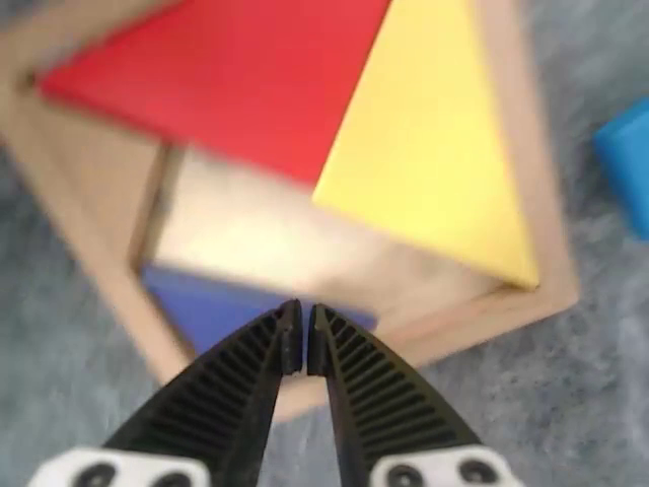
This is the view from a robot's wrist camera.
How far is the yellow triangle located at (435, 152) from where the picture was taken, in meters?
0.115

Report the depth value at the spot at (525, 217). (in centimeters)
12.2

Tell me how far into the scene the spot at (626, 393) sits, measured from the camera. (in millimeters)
155

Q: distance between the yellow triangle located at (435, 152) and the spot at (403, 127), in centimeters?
1.1

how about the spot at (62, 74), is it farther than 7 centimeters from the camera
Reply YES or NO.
YES.

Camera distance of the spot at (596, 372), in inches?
6.0

